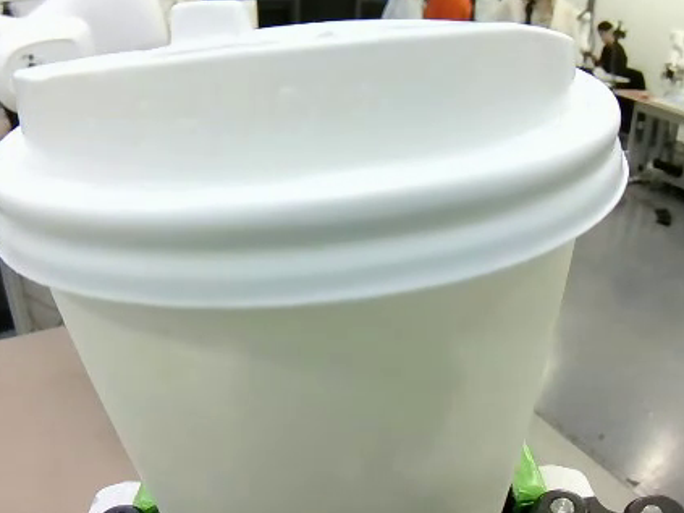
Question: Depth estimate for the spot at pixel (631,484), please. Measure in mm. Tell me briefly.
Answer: The spot at pixel (631,484) is at a depth of 1827 millimetres.

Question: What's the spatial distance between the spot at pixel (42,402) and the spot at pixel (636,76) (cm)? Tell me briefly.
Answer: Straight-line distance, the spot at pixel (42,402) to the spot at pixel (636,76): 602.4 centimetres.

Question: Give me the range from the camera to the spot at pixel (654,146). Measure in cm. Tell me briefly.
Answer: Measured from the camera, the spot at pixel (654,146) is 510.8 centimetres away.

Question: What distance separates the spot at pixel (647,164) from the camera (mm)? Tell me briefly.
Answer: From the viewpoint of this photo, the spot at pixel (647,164) is 5054 millimetres away.

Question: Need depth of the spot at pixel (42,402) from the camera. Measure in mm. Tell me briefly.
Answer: From the viewpoint of this photo, the spot at pixel (42,402) is 742 millimetres away.

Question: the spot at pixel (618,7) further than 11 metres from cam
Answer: no

